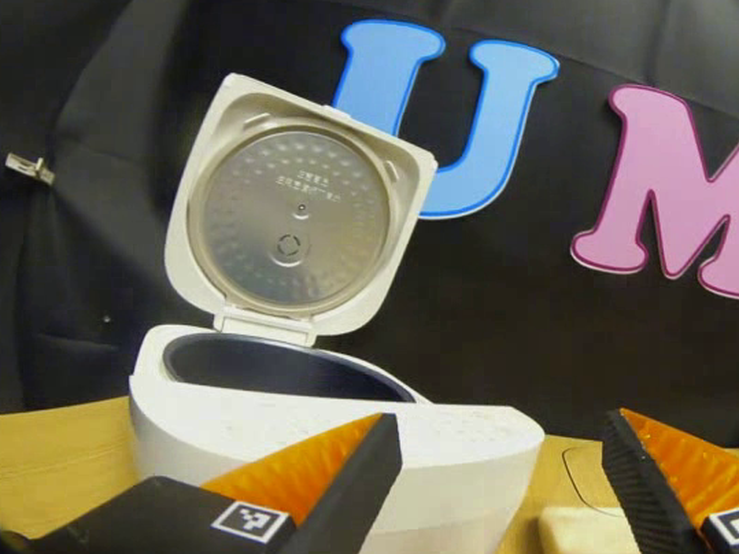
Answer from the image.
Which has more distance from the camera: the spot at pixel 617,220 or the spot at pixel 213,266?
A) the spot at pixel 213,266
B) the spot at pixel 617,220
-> B) the spot at pixel 617,220
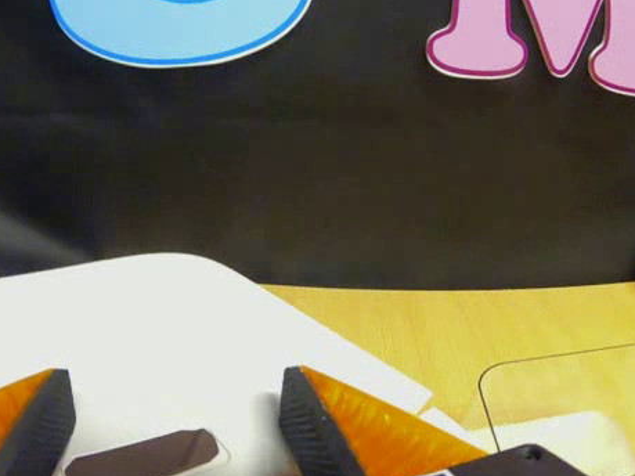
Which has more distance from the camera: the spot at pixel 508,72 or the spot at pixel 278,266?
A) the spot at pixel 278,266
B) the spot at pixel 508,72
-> A) the spot at pixel 278,266
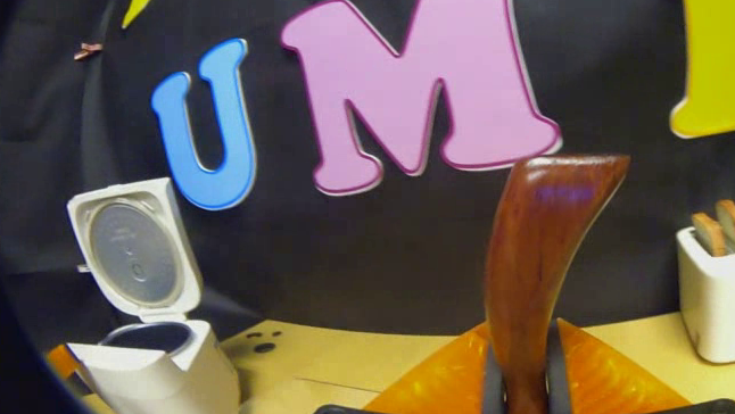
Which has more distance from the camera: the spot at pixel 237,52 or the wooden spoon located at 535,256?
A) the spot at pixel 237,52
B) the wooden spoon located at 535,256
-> A) the spot at pixel 237,52
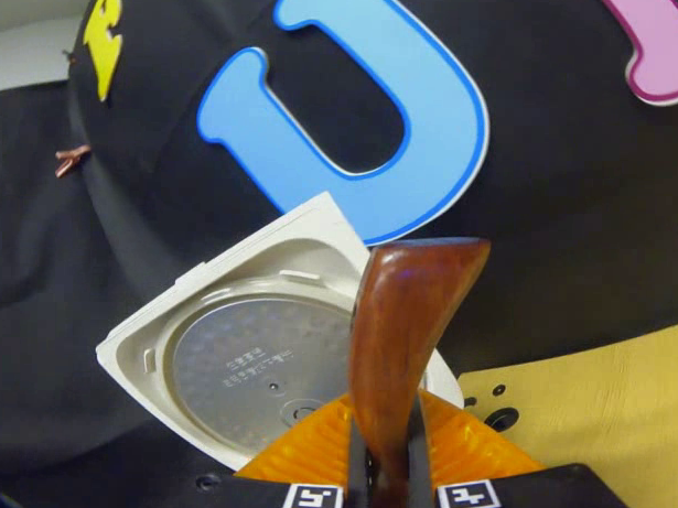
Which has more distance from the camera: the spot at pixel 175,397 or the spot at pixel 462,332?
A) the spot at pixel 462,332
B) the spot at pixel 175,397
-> A) the spot at pixel 462,332
